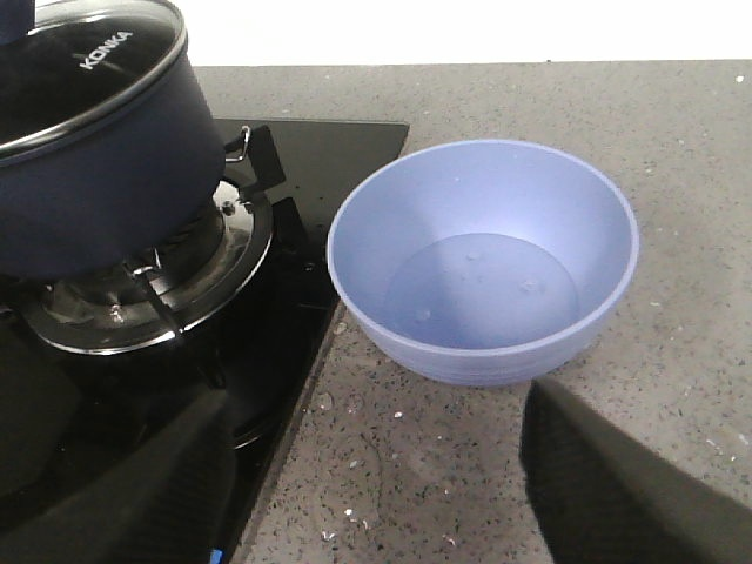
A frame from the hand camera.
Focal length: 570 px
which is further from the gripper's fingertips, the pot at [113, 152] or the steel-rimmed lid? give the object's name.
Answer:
The steel-rimmed lid
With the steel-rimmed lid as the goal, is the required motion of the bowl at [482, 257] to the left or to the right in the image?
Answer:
Left
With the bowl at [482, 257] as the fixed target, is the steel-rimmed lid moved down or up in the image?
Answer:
Down
